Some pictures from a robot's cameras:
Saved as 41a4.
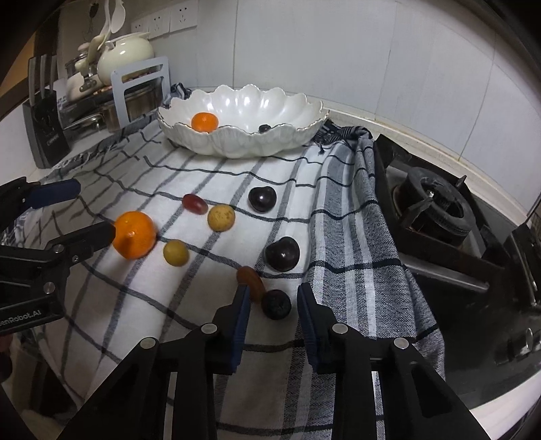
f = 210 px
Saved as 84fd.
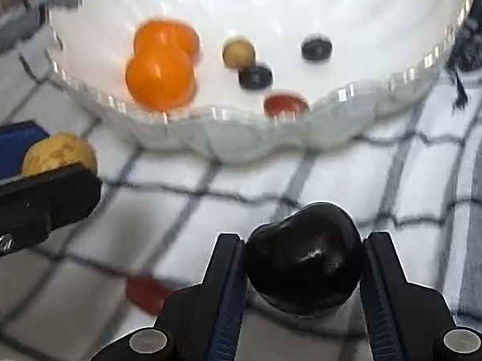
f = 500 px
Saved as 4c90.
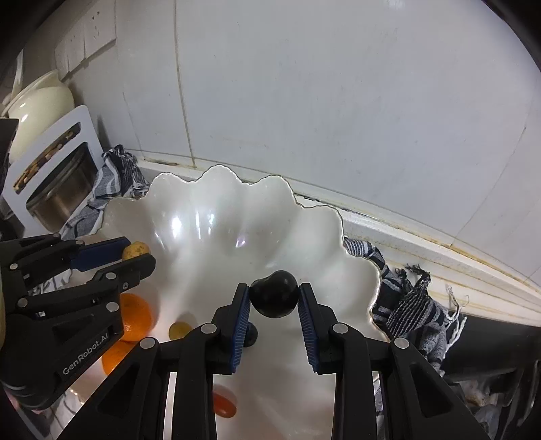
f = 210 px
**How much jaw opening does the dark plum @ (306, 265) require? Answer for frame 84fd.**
I'd say 28 mm.

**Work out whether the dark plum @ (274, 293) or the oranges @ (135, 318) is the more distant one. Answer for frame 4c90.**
It's the oranges.

